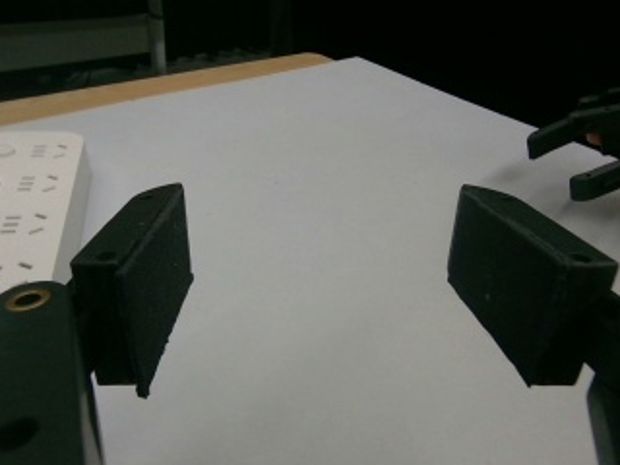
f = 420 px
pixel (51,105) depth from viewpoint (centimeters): 44.8
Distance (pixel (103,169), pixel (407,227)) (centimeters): 25.6
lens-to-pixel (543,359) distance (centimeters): 8.0
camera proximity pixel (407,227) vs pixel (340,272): pixel (340,272)
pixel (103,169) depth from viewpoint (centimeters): 34.1
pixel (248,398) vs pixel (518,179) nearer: pixel (248,398)
